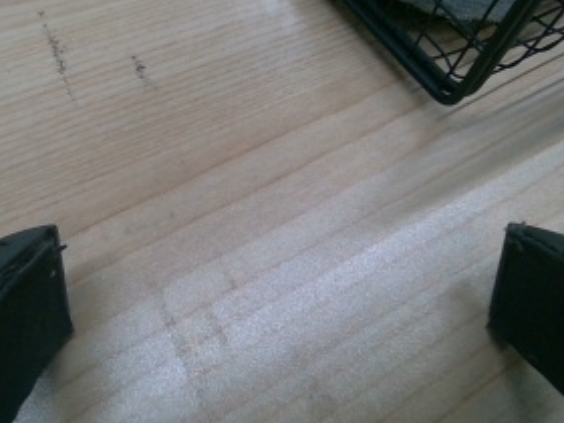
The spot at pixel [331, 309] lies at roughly 9.9 cm from the camera.
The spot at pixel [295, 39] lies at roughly 13.7 cm from the camera.
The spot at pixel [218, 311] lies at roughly 9.6 cm from the camera.
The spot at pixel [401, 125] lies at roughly 12.4 cm from the camera.
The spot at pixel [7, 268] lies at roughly 6.2 cm from the camera.
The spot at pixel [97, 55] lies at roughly 12.8 cm from the camera.
